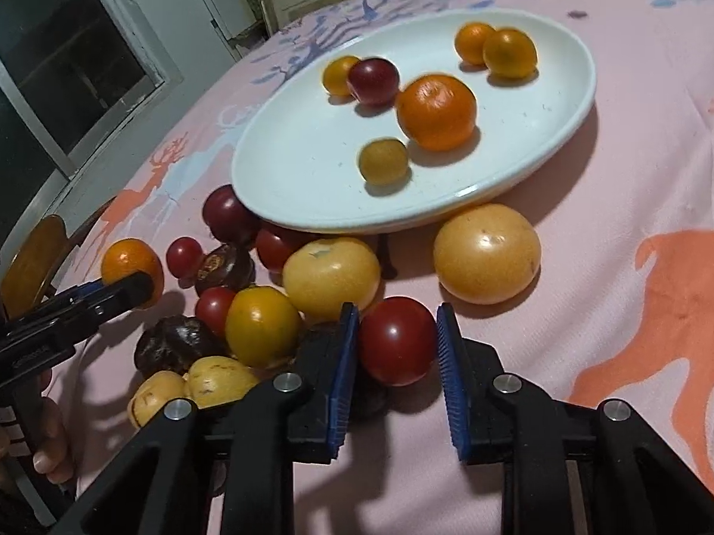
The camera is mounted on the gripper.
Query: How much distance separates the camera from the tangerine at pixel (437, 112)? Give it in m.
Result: ~0.19 m
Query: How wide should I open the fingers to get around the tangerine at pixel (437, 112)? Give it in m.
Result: ~0.04 m
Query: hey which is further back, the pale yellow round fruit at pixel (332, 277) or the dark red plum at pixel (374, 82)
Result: The dark red plum
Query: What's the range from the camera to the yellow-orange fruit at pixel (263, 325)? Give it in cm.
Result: ~14 cm
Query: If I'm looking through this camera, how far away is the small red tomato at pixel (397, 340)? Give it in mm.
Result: ~113 mm
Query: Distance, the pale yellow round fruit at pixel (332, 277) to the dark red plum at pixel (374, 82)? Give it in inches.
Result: ~6 in
